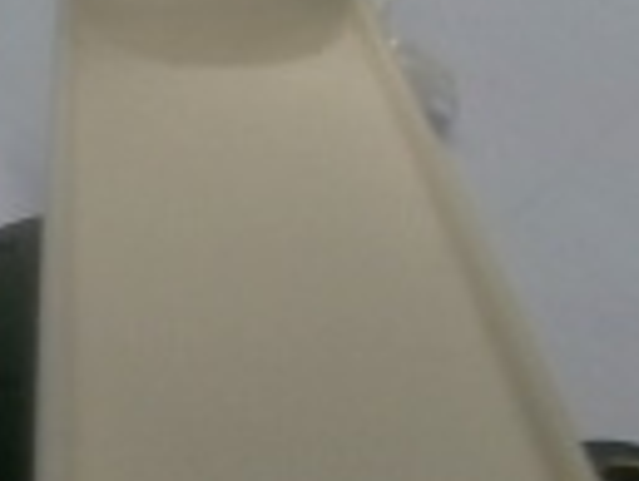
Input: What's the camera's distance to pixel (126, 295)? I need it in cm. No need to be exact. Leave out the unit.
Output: 8
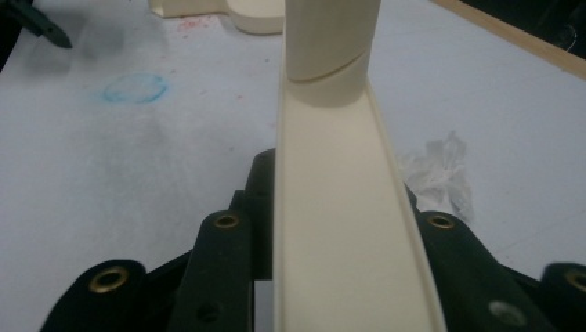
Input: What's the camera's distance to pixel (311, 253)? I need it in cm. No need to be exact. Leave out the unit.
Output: 7
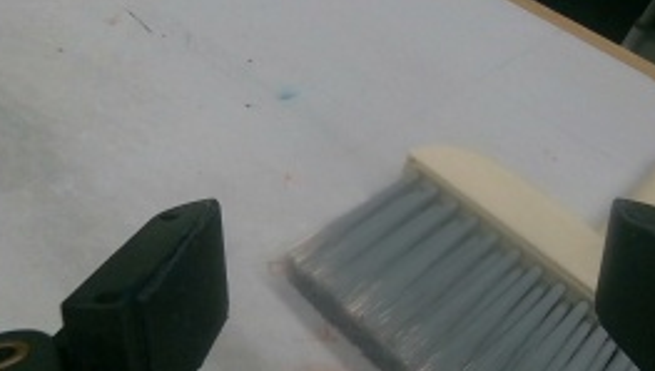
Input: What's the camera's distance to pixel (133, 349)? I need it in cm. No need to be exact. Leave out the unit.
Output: 7
